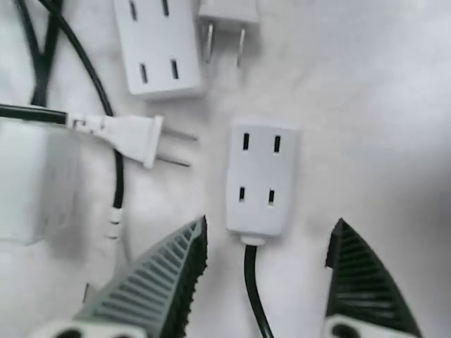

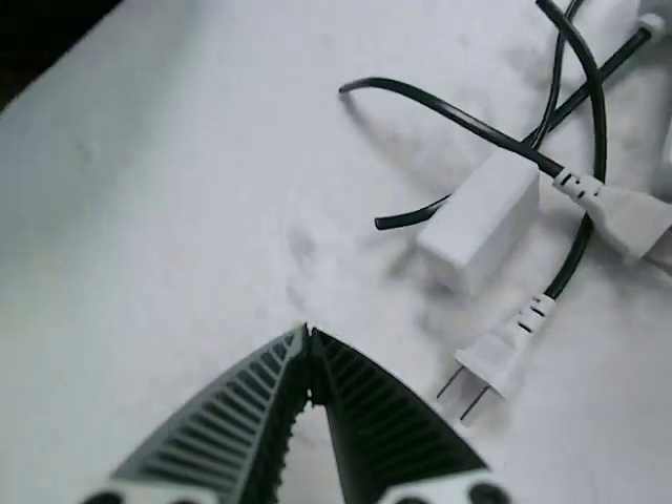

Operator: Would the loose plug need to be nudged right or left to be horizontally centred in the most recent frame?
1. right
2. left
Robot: 2.
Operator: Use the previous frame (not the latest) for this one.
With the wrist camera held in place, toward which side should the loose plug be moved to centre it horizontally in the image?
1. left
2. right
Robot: 2.
